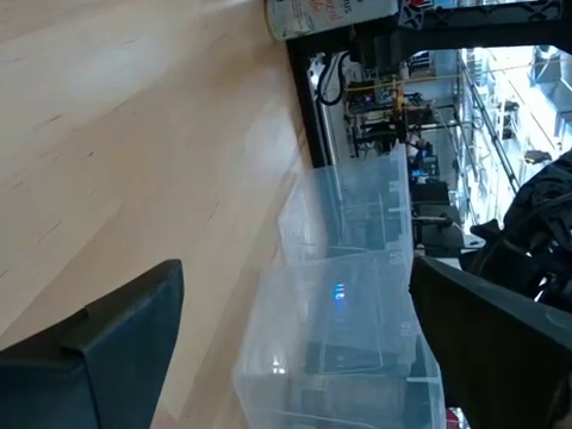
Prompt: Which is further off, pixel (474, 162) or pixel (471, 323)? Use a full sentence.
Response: Looking at pixel (474, 162) and pixel (471, 323), the one further back is pixel (474, 162).

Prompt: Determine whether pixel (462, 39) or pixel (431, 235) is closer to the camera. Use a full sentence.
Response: Comparing pixel (462, 39) with pixel (431, 235), the nearer to the camera is pixel (462, 39).

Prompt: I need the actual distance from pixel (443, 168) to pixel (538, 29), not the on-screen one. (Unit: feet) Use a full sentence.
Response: Taking depth into account, pixel (443, 168) and pixel (538, 29) are 14.0 ft apart.

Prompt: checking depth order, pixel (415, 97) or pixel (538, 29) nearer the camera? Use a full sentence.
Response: Comparing pixel (415, 97) with pixel (538, 29), the nearer to the camera is pixel (538, 29).

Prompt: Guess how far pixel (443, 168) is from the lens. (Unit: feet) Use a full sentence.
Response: Pixel (443, 168) has a depth from the camera of 14.8 ft.

